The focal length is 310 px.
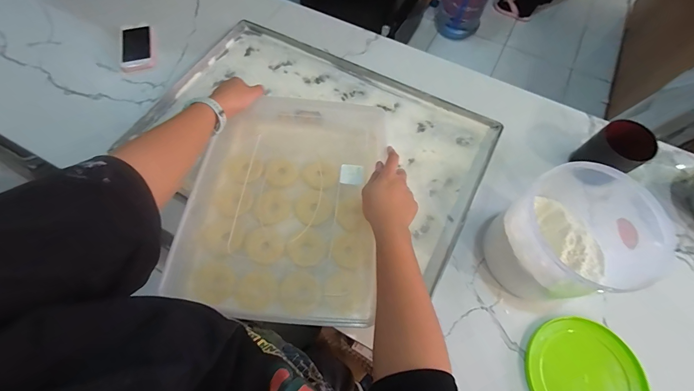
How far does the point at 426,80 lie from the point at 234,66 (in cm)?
41.9

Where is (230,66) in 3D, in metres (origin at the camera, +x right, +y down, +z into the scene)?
(-0.255, -0.282, 0.686)

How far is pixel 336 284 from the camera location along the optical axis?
1.484ft

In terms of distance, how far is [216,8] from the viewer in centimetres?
75.7

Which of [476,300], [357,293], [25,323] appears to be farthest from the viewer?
[476,300]

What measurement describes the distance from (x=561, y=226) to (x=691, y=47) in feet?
5.07

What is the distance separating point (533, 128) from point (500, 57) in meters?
1.49

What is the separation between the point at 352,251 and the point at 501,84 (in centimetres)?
48.0

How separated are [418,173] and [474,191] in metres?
0.10

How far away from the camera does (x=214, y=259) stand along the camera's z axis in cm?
46.7

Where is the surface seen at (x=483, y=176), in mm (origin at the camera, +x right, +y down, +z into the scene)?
(245, -34, 565)

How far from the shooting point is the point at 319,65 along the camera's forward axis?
682mm

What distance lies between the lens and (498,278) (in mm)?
496

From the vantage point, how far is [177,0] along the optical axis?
30.03 inches

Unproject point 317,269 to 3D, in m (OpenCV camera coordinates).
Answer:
(-0.044, 0.111, 0.471)

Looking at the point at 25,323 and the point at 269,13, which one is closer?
the point at 25,323

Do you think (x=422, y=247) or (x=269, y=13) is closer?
(x=422, y=247)

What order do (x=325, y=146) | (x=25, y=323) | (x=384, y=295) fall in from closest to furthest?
1. (x=25, y=323)
2. (x=384, y=295)
3. (x=325, y=146)

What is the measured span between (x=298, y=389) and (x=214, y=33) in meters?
0.75

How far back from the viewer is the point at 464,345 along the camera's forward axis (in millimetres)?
459

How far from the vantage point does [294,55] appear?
694 mm

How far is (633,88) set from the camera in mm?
1535

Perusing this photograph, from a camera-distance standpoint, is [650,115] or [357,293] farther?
[650,115]
